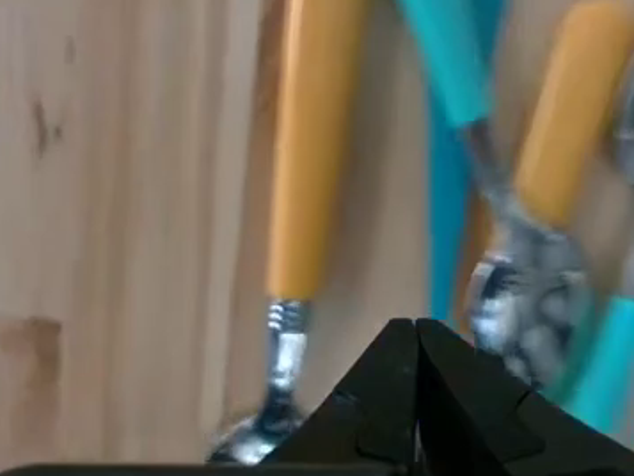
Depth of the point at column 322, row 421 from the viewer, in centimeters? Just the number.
6.6
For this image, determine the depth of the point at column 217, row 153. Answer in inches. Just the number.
6.0
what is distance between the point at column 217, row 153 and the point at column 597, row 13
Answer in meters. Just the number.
0.104
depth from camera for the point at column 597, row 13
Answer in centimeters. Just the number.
14.0
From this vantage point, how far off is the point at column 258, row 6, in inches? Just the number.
5.7
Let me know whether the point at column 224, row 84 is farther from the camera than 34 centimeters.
no
